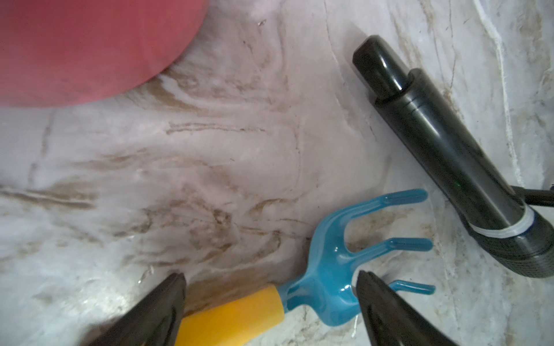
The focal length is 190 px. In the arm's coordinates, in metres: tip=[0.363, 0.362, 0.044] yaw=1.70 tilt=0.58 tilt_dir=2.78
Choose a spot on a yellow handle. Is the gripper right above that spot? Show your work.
Yellow handle: pixel (231, 323)
Spot straight below the gripper: (262, 261)
Error right in the picture ≈ -0.019 m
Error up in the picture ≈ -0.022 m
Picture right, in the arm's axes = (cos(yaw), sin(yaw)) = (cos(1.70), sin(1.70)) = (-0.129, 0.992)
Picture up, in the arm's axes = (-sin(yaw), cos(yaw)) = (-0.992, -0.129)
Move = error right × picture right + error up × picture up = -0.019 × (-0.129, 0.992) + (-0.022) × (-0.992, -0.129) = (0.024, -0.016) m
Goal = tip + move = (0.363, 0.362) + (0.024, -0.016) = (0.387, 0.346) m
Length of the move = √(0.024² + (-0.016)²) = 0.029 m
Lined up (within 0.02 m)? 0.029 ≥ 0.02, so no
